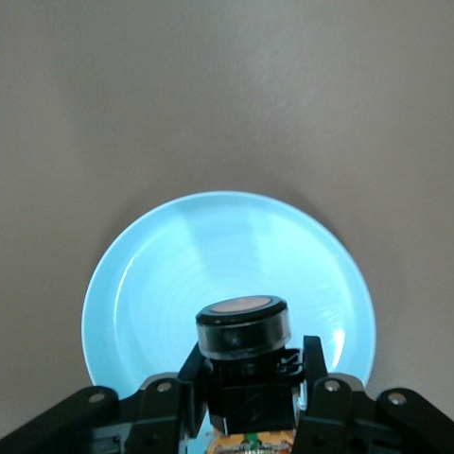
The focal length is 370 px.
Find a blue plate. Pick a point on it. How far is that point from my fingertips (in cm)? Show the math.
Where the fingertips would meet: at (258, 369), depth ≈ 16.4 cm
Blue plate: at (207, 248), depth ≈ 24.0 cm
Forward = object depth - fingertip depth = 24.0 - 16.4 = 7.6 cm
Right of the fingertips ≈ -3.8 cm
Down from the fingertips ≈ -5.1 cm
Straight-line distance = √(forward² + right² + down²) = √(7.6² + (-3.8)² + (-5.1)²) = 9.9 cm
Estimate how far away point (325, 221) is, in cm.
24.1
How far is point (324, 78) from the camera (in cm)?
23.0
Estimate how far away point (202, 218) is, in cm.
23.5
